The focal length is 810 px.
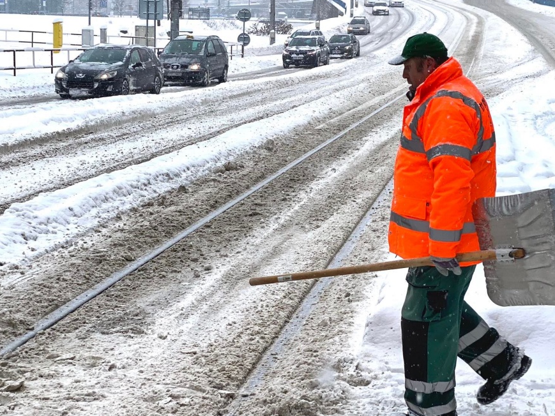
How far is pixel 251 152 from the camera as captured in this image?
1222cm

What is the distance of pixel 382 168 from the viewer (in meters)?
11.3

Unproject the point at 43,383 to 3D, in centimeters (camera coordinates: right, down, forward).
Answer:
(-128, 96, 442)

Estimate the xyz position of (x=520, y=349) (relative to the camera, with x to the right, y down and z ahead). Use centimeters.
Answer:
(124, 73, 411)

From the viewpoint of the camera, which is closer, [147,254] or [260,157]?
[147,254]

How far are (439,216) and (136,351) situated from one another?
226 centimetres

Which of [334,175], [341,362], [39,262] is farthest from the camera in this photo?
[334,175]

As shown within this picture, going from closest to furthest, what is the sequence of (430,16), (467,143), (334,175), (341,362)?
(467,143) → (341,362) → (334,175) → (430,16)

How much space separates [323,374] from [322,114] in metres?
12.7

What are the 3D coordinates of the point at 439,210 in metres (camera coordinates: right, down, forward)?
(0.70, 0.01, 3.46)

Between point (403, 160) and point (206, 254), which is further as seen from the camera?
point (206, 254)

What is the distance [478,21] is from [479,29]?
6955mm

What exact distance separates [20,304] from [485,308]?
3.18m

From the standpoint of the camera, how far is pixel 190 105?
61.3 feet

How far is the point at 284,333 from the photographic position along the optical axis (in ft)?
17.3

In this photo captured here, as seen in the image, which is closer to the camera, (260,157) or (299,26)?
(260,157)

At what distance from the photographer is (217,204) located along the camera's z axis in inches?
355

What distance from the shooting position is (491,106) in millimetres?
17954

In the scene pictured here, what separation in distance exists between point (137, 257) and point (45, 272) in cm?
83

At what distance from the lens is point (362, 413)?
408 centimetres

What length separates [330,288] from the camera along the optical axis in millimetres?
6232

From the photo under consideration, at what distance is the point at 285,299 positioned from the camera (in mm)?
5912

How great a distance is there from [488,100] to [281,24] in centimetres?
4886
